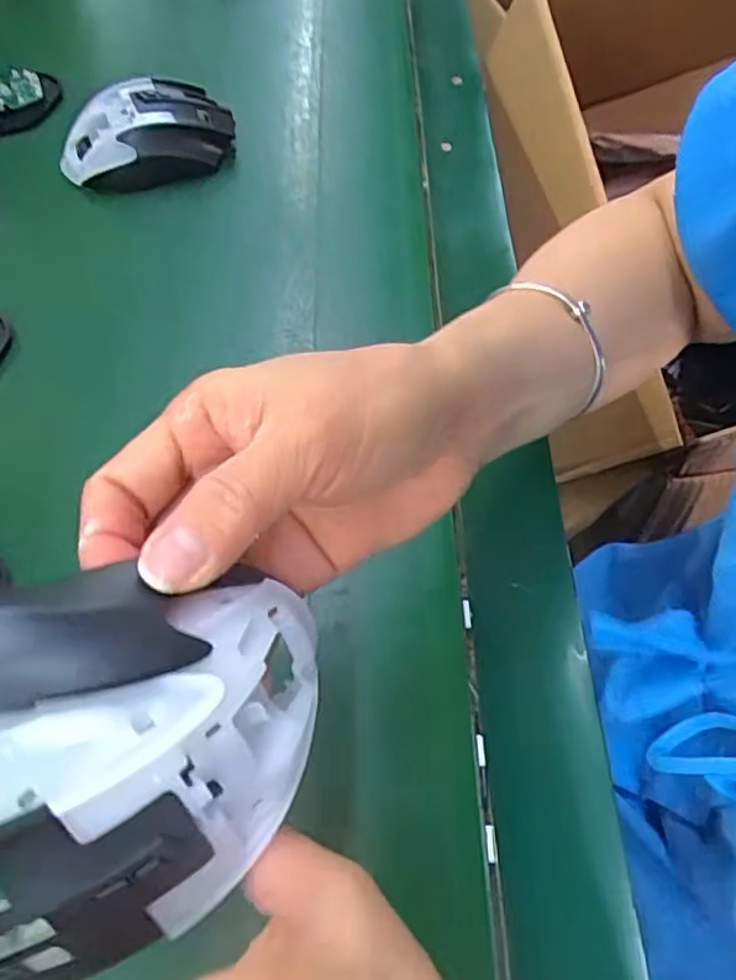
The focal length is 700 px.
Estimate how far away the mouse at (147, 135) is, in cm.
47.0
